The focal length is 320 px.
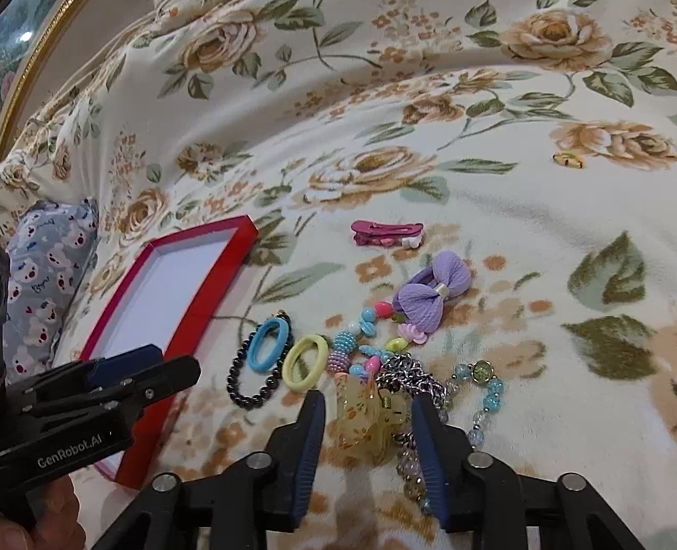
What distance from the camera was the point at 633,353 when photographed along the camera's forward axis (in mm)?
103

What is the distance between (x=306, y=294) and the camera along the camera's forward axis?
9.66 inches

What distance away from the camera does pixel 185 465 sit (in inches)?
6.78

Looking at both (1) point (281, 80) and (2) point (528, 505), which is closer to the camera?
(2) point (528, 505)

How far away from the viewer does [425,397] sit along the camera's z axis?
10.9 cm

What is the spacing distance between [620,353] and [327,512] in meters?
0.160

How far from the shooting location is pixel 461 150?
0.294 metres

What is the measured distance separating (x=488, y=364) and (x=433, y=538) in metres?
0.086

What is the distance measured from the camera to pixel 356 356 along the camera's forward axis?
18.7cm

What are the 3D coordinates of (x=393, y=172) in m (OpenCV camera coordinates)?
(0.052, -0.103, 0.305)

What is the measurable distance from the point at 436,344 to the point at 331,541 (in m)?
0.114

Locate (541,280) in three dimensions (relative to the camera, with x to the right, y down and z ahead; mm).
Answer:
(117, 0, 162)

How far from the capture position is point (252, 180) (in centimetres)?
46.7

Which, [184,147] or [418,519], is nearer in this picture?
[418,519]

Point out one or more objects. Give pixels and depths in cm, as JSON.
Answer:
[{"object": "floral bedspread", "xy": [516, 218], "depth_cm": 19.9}]

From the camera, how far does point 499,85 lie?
1.186 ft

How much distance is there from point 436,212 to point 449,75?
334mm

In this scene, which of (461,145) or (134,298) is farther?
(134,298)
